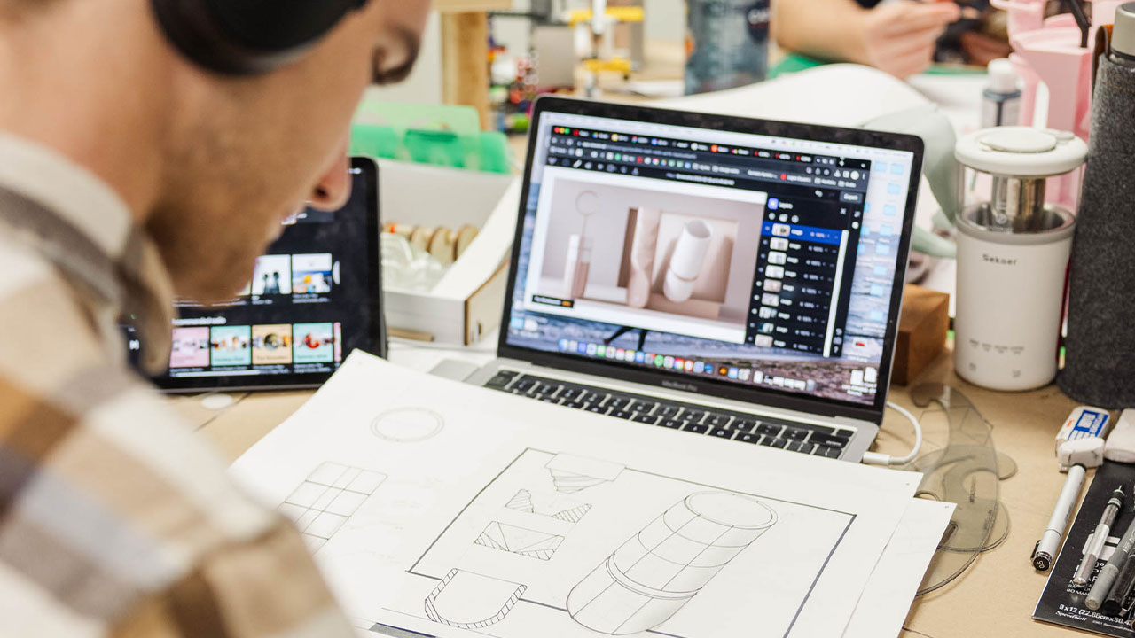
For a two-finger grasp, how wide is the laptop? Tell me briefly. It's about 0.29 m across.
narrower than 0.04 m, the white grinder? No.
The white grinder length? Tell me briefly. Roughly 0.20 m.
